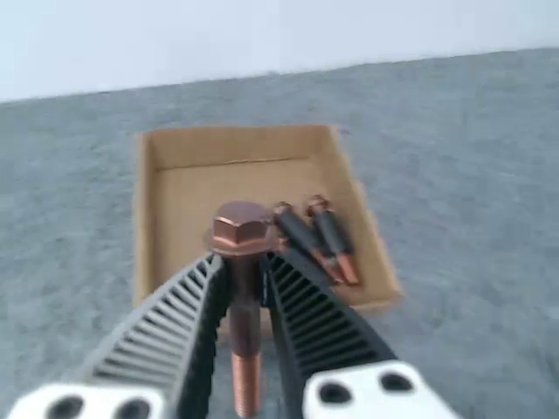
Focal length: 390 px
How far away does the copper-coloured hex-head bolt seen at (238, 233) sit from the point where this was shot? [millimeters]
105

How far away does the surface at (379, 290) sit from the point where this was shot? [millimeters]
250

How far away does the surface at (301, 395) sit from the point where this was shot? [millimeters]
74

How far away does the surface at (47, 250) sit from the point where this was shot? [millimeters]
263

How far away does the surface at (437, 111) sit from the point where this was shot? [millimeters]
408

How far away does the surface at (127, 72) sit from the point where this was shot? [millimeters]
356

